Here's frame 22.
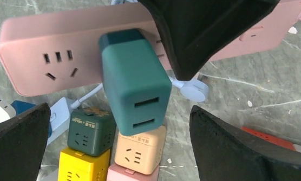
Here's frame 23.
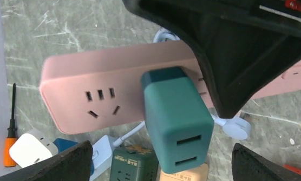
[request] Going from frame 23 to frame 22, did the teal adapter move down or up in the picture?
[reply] up
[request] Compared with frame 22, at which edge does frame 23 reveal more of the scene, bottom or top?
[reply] top
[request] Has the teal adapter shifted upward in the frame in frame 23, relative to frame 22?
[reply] no
